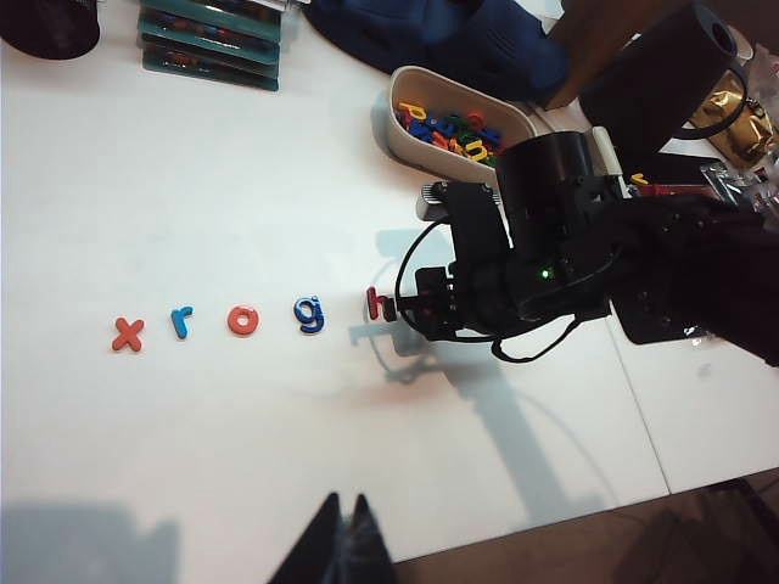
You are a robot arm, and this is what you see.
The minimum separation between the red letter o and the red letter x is 63 millimetres.
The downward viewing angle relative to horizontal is 55°.
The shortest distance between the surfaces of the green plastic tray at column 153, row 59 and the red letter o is 250 millimetres.
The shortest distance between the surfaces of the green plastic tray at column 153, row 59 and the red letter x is 264 millimetres.
